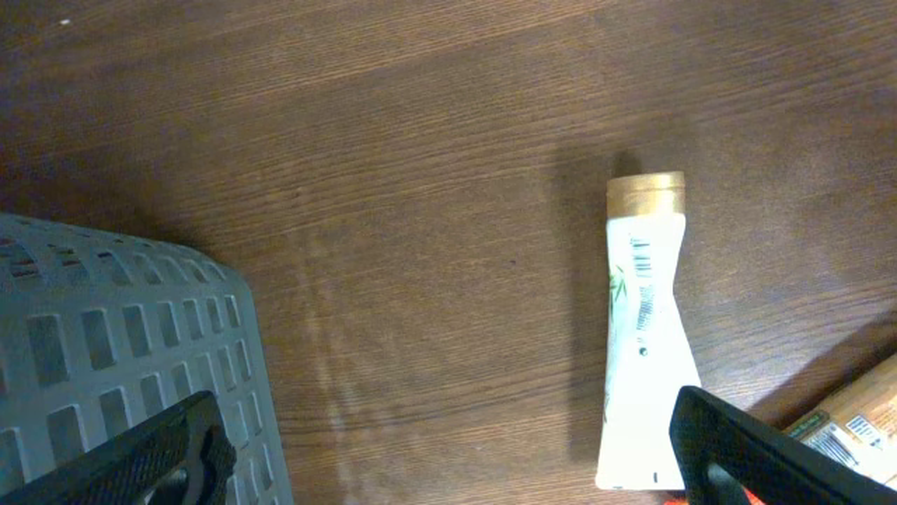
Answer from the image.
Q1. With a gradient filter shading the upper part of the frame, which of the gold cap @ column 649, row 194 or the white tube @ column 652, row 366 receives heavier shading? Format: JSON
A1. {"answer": "the gold cap"}

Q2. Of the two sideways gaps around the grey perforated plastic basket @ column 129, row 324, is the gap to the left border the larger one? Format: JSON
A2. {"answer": "no"}

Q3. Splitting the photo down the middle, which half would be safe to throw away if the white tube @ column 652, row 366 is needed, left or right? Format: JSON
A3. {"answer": "left"}

